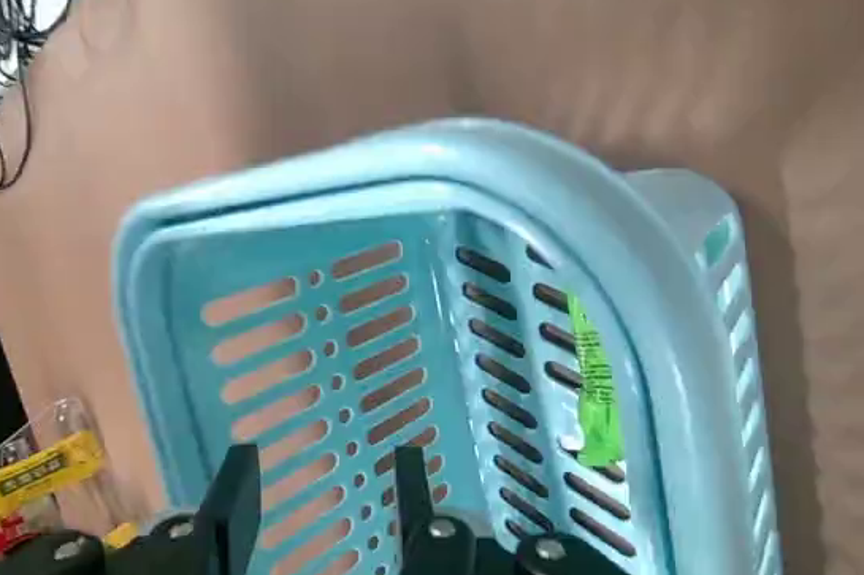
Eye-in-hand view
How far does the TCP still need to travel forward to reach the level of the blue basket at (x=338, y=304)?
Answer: 0.170 metres
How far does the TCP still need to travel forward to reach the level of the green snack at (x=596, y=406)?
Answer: 0.121 metres
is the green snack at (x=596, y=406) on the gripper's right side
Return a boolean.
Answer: true
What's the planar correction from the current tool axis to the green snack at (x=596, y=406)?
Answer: right by 0.116 metres and down by 0.027 metres
